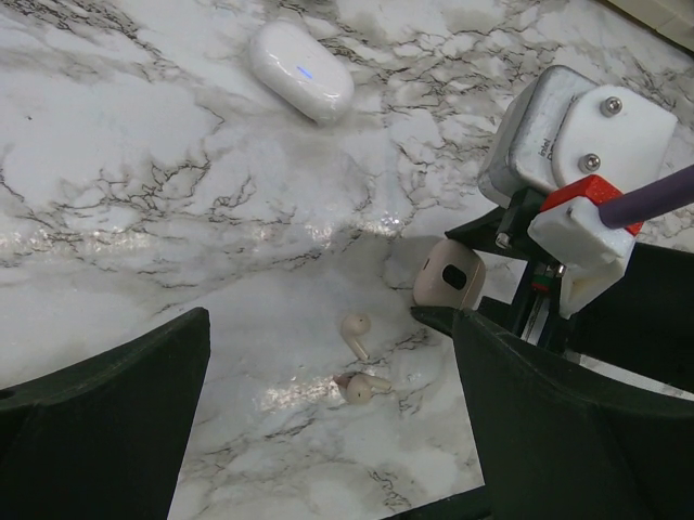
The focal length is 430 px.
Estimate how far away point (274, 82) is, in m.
0.243
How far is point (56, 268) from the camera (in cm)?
20.5
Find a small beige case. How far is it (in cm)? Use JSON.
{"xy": [449, 281], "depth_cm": 27.7}
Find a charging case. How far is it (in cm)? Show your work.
Pixel: (290, 62)
Opposite edges: (256, 35), (348, 108)
Size in the image = sqrt((348 - 256)^2 + (108 - 35)^2) = 117 px
Physical size: about 6.5 cm
Distance = focal length * physical size / size in the image = 430 * 6.5 / 117 = 23.9 cm
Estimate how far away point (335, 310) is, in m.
0.266
